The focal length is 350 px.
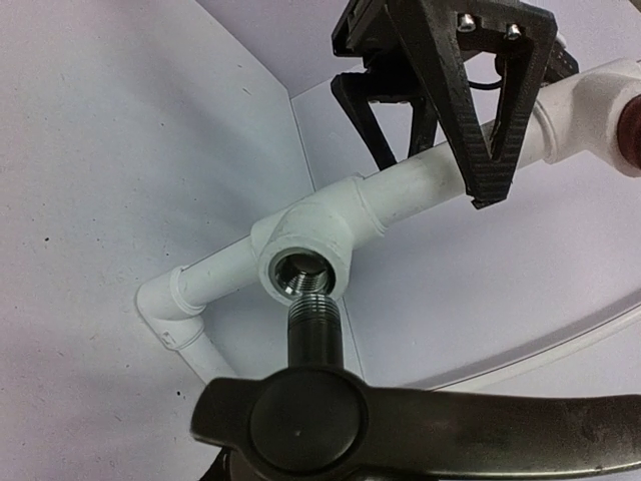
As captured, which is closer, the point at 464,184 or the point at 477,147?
the point at 477,147

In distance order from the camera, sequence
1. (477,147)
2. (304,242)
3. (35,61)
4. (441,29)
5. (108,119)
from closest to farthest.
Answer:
1. (441,29)
2. (477,147)
3. (304,242)
4. (35,61)
5. (108,119)

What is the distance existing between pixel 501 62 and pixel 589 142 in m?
0.05

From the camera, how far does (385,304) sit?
1.962 feet

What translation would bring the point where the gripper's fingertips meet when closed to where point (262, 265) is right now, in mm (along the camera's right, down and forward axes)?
(-23, -41, 49)

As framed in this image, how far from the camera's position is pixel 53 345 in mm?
153

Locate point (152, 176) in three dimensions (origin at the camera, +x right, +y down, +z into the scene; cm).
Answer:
(-14.2, -5.7, 28.0)

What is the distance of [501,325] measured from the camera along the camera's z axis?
500 millimetres

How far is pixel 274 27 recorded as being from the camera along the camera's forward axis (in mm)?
615

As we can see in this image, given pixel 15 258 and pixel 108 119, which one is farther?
pixel 108 119

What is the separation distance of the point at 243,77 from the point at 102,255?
1.499 ft

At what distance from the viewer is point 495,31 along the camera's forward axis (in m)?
0.10

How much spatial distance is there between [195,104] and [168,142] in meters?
0.10

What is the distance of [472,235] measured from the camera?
1.824 feet

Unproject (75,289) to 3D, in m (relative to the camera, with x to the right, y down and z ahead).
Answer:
(-0.150, 0.030, 0.181)

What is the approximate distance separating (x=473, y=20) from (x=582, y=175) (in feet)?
1.89

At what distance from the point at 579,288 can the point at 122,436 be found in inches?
24.69

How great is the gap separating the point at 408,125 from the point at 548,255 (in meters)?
0.37

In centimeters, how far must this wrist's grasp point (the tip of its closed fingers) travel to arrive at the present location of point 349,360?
45.1

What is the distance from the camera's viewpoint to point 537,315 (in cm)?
47.6

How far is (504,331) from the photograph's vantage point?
1.626 feet

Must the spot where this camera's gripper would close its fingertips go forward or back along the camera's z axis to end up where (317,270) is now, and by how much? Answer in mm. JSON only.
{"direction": "forward", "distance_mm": 49}

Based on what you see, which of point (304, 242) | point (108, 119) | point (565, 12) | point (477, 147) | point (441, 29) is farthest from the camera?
point (565, 12)

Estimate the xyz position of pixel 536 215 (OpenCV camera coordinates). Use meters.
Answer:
(0.385, -0.044, 0.511)

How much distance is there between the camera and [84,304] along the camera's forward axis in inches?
7.21

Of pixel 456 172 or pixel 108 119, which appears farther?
pixel 108 119

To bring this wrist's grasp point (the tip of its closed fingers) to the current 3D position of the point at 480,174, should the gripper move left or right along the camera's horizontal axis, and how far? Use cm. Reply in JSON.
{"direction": "right", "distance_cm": 6.1}
